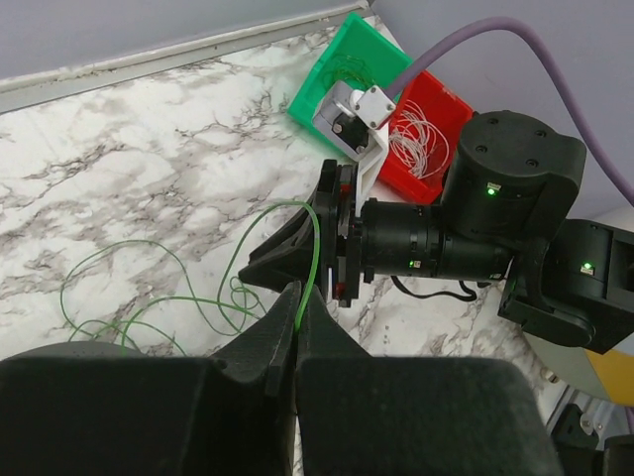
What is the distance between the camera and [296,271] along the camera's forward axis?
1.002ft

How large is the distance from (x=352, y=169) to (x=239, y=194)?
0.233 meters

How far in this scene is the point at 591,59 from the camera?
0.554 m

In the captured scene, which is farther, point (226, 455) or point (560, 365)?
point (560, 365)

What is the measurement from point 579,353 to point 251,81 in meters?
0.588

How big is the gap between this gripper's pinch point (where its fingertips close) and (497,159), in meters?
0.136

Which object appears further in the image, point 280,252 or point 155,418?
point 280,252

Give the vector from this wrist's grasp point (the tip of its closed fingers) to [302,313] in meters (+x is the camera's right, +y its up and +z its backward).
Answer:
(0.002, -0.001, 0.040)

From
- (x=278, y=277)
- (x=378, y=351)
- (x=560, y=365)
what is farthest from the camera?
(x=560, y=365)

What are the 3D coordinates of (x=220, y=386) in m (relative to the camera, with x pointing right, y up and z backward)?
(-0.010, -0.015, -0.040)

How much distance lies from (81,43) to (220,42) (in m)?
0.179

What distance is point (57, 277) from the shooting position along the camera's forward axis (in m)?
0.368

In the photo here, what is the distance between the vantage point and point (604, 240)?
0.247 meters

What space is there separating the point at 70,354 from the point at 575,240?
372 millimetres

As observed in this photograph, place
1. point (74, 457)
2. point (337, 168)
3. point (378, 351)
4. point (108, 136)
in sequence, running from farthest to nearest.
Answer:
point (378, 351) > point (108, 136) > point (337, 168) > point (74, 457)

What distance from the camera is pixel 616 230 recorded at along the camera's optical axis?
0.829ft

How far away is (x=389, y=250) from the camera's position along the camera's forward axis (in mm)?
271

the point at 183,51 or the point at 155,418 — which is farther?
the point at 183,51

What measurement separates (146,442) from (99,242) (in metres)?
0.422

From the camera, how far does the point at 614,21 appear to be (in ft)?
1.701

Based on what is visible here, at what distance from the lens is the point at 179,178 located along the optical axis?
45.1 cm

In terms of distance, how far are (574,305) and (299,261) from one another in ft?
0.603

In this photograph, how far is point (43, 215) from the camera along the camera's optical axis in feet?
1.242

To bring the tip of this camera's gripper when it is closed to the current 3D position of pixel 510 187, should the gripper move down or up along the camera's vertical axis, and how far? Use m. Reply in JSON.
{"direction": "up", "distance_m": 0.049}

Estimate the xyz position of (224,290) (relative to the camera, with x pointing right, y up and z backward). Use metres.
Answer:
(-0.107, -0.053, -0.434)

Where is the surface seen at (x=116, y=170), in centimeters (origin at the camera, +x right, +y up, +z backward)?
(-22.4, 8.0, -42.3)

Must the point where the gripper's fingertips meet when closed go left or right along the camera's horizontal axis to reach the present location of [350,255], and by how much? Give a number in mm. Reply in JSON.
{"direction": "right", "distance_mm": 27}
